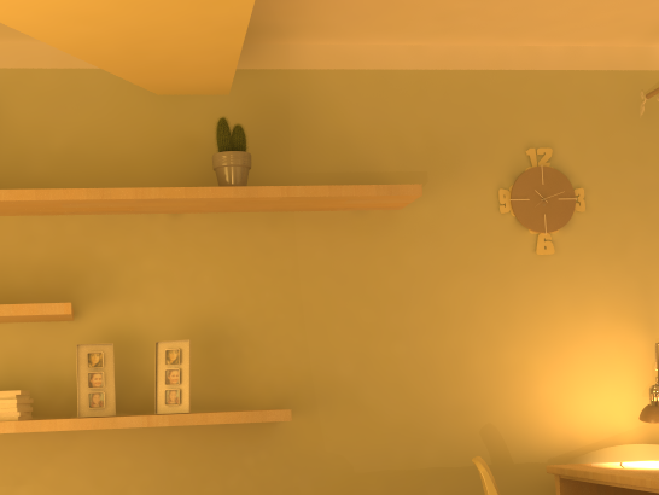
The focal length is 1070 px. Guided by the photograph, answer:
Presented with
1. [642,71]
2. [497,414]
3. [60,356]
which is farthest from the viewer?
[642,71]

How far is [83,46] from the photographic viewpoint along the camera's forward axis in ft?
11.2

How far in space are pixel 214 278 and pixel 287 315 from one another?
317mm

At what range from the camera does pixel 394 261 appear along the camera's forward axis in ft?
13.8

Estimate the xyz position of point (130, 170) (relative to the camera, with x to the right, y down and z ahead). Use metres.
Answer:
(-0.76, -0.29, 4.06)

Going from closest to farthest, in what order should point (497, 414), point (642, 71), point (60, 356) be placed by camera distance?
point (60, 356) → point (497, 414) → point (642, 71)

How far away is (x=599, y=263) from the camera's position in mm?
4396

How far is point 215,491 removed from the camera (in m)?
3.95

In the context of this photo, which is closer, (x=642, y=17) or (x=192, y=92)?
(x=192, y=92)

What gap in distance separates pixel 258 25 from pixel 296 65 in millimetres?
278

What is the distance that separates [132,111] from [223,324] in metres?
0.89

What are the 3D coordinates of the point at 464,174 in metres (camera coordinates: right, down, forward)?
(0.53, -0.29, 4.33)

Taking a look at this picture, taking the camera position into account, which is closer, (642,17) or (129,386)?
(129,386)

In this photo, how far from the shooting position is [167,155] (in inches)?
161

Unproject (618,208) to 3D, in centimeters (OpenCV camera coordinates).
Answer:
(117, -15, 445)

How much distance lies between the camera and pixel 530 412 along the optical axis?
425 cm

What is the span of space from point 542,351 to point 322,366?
35.0 inches

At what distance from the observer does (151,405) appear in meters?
3.94

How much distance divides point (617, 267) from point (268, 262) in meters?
1.42

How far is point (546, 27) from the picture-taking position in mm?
4260

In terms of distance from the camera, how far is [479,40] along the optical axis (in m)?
4.36

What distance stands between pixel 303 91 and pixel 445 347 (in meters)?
1.15

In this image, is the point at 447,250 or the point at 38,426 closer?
the point at 38,426
